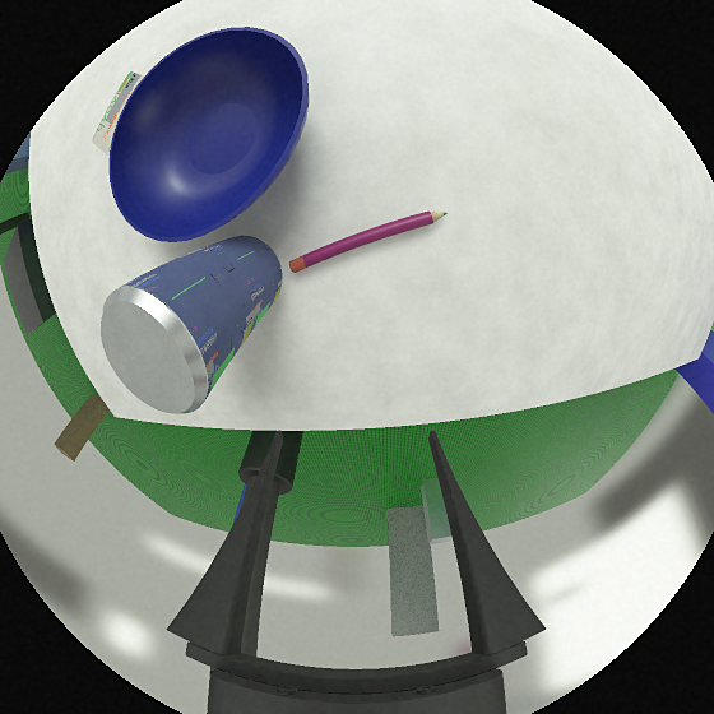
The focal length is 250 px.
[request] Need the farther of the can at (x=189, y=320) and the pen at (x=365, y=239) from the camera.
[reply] The pen
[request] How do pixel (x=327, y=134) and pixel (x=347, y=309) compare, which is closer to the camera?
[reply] Pixel (x=327, y=134)
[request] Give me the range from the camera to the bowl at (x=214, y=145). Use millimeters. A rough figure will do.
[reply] 112 millimeters
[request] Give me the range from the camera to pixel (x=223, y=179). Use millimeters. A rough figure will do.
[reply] 128 millimeters
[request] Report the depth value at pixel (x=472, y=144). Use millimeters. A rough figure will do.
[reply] 116 millimeters
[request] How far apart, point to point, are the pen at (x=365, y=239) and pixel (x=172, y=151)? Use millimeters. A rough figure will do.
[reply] 176 millimeters
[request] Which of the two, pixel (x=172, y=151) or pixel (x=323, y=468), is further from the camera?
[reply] Pixel (x=323, y=468)
